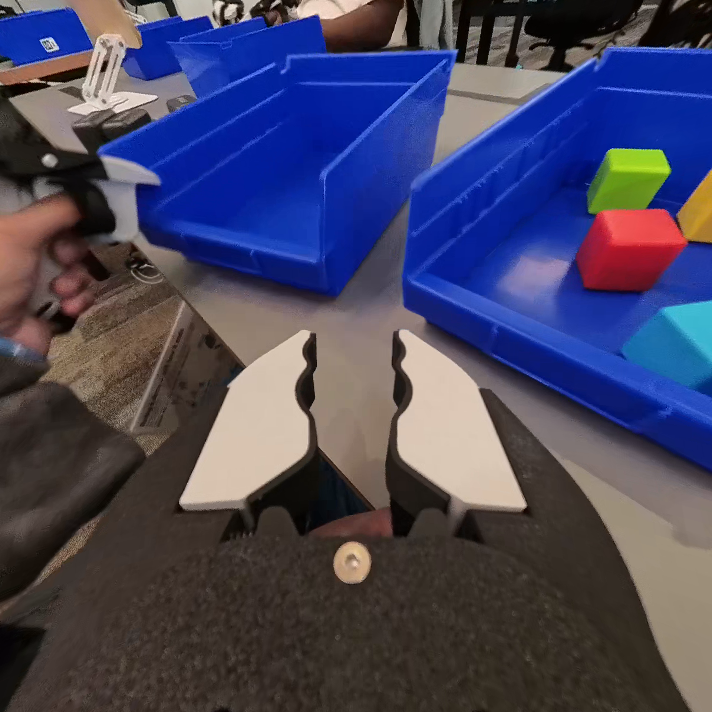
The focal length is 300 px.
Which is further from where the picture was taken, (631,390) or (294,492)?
(631,390)

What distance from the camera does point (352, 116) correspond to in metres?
0.38

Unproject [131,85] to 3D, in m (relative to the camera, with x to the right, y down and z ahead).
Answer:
(-0.705, -0.848, 0.936)

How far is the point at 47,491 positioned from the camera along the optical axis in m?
0.20

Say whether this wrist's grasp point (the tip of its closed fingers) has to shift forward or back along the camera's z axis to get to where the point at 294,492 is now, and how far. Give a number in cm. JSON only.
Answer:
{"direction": "back", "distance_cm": 7.3}

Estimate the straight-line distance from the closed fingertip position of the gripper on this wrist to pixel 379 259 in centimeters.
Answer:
16.4

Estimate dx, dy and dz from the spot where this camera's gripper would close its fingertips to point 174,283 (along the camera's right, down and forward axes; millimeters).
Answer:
(-179, -63, 153)

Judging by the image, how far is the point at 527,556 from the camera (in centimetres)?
5.4

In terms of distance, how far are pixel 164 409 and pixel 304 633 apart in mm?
573

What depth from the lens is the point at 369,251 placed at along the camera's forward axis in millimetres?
283

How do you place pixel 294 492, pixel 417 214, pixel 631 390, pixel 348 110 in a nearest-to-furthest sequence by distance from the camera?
pixel 294 492 < pixel 631 390 < pixel 417 214 < pixel 348 110

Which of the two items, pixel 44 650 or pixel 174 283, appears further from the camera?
pixel 174 283

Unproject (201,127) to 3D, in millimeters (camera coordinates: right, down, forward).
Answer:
(-154, -227, 297)

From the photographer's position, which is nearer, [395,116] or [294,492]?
[294,492]

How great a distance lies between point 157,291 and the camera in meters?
1.47

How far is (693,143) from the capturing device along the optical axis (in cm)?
25.5

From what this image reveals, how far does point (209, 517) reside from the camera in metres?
0.06

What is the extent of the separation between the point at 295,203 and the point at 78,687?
39.5 cm

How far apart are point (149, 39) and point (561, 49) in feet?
8.61

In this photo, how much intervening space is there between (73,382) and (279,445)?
154.5 centimetres

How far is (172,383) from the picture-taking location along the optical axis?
0.51m

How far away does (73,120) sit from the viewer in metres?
0.76

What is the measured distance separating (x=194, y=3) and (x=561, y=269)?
5119 millimetres

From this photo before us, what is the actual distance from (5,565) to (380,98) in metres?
0.53

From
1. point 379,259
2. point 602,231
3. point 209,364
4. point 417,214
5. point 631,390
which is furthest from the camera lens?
point 209,364

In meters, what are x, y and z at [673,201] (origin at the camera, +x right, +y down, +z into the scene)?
(0.302, -0.146, 0.284)

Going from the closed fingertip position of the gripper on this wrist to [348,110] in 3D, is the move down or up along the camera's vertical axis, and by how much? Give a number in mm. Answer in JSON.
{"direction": "up", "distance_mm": 303}
